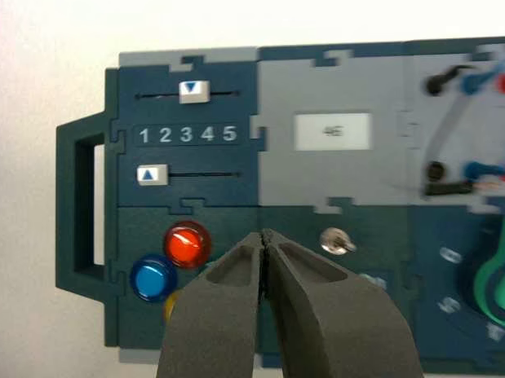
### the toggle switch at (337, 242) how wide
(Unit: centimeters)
Close to 2.0 cm.

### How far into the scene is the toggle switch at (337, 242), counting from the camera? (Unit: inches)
I'd estimate 8.9 in.

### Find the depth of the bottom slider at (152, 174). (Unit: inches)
Estimated at 9.0 in.

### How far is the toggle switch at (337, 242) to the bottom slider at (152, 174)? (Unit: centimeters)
approx 12.9 cm

